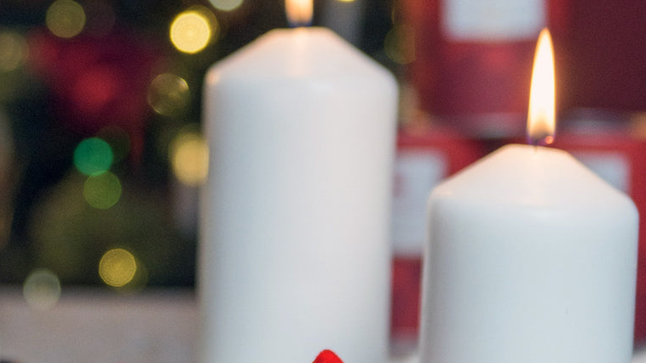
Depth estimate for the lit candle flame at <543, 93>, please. 27.8 inches
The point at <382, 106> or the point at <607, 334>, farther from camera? The point at <382, 106>
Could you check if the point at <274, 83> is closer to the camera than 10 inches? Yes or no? No
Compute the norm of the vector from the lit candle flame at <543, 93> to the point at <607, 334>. 3.5 inches
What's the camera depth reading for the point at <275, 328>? 31.4 inches
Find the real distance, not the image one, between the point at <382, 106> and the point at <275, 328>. 4.0 inches
